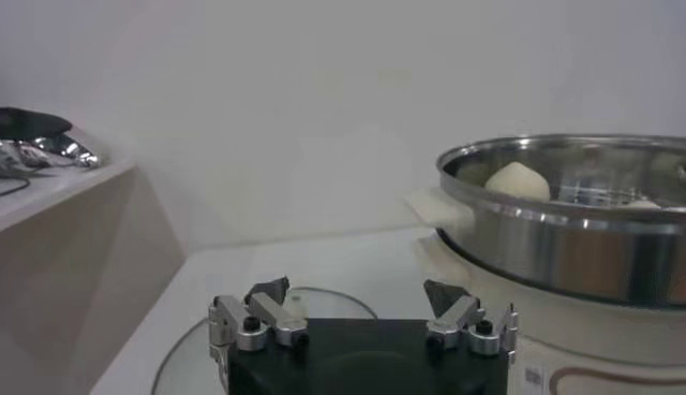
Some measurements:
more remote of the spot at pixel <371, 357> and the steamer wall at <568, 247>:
The steamer wall at <568, 247>
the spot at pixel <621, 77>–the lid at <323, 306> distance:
69.7 centimeters
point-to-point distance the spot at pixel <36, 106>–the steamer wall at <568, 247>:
81.7 centimeters
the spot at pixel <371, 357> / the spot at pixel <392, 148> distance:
57.6 centimeters
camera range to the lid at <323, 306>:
51.3 centimeters
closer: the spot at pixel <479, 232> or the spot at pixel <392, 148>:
The spot at pixel <479, 232>
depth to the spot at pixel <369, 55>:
62.5 centimeters
